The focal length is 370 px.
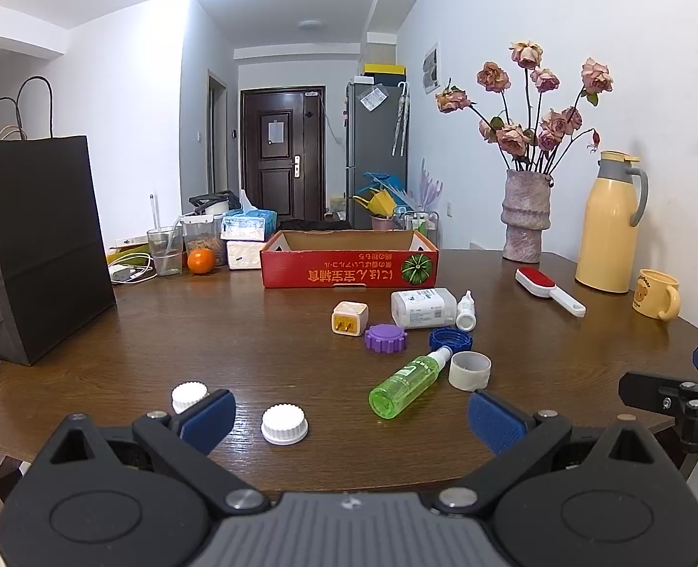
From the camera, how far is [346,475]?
0.842ft

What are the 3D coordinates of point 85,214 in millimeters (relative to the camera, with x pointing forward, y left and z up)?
(512, 460, 127)

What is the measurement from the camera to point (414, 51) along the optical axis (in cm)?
276.5

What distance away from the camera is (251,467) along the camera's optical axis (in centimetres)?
26.1

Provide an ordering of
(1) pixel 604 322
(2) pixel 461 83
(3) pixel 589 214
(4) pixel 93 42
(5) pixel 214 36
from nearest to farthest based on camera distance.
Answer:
(1) pixel 604 322 → (3) pixel 589 214 → (2) pixel 461 83 → (4) pixel 93 42 → (5) pixel 214 36

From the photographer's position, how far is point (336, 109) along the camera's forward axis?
4653mm

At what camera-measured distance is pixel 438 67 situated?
218.6 centimetres

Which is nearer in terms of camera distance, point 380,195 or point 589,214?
point 589,214

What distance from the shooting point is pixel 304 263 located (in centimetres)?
66.4

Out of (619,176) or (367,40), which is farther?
(367,40)

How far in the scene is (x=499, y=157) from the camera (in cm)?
152.4

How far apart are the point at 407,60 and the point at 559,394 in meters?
3.53

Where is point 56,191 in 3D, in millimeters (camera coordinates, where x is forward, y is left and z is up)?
(435, 468, 156)

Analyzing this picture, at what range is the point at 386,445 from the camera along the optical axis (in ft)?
0.95

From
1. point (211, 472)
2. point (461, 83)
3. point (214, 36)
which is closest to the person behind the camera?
point (211, 472)

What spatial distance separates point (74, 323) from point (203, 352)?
0.887ft

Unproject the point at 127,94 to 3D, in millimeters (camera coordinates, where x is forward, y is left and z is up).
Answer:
(2434, 1909, 1662)

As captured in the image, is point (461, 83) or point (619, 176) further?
point (461, 83)

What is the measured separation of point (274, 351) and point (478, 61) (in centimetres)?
187.0

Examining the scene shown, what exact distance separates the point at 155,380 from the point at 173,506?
1.253 feet

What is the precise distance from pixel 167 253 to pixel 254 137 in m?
4.53

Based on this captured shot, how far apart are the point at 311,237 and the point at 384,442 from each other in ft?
2.11

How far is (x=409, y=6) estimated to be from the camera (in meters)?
2.64
